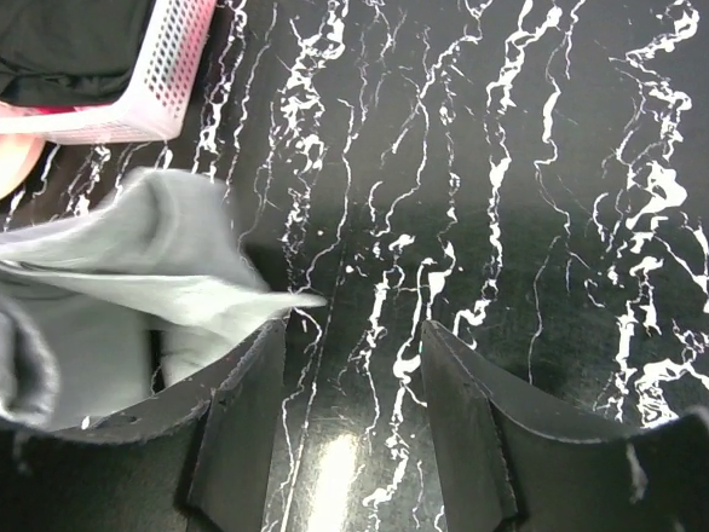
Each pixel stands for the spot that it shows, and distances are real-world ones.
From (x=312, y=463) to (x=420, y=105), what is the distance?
1.110 ft

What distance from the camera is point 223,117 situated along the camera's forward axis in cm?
53.6

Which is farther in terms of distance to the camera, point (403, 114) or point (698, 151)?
point (403, 114)

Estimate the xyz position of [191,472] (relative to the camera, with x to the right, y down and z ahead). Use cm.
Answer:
(-2.4, 3.0, 6.9)

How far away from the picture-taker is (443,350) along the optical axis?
116 millimetres

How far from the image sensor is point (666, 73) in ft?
1.266

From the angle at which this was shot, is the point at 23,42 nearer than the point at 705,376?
No

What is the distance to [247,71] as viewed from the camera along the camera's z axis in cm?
54.5

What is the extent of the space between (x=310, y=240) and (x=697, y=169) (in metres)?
0.321

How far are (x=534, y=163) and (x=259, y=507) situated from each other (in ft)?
1.202

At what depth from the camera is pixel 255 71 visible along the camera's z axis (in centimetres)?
54.0

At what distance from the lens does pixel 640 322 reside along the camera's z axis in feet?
1.116

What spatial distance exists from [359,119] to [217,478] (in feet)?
1.426

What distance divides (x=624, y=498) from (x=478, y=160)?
40.1cm

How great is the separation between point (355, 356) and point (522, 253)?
0.532 feet

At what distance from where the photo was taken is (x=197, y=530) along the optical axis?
0.072m

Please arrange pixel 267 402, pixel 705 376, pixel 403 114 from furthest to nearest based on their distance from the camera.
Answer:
pixel 403 114, pixel 705 376, pixel 267 402

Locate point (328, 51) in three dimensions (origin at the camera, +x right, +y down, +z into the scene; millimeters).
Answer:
(-28, -232, 513)

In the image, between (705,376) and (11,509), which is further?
(705,376)

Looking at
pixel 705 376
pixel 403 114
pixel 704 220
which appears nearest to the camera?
pixel 705 376

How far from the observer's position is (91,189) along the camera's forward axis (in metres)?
0.576

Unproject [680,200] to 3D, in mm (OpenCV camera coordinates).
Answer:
(246, -50, 355)

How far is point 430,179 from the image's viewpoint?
16.88 inches
